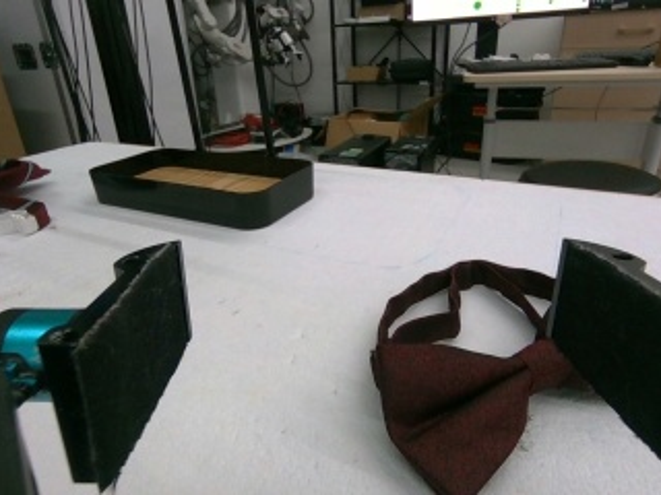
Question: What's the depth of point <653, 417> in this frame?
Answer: 0.07 m

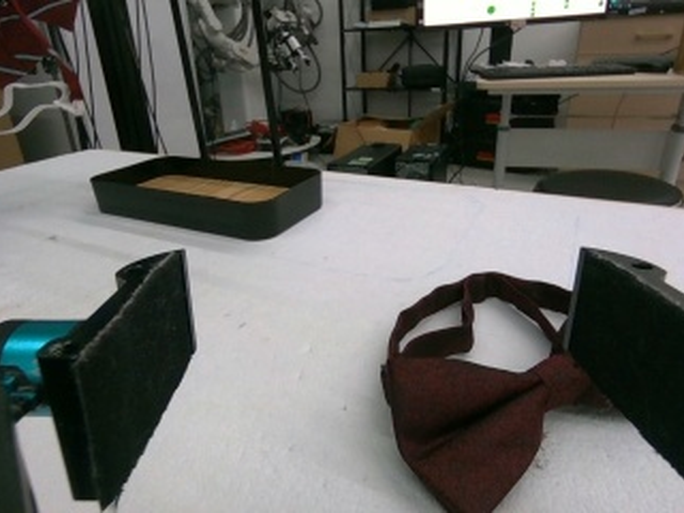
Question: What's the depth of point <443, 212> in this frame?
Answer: 0.38 m

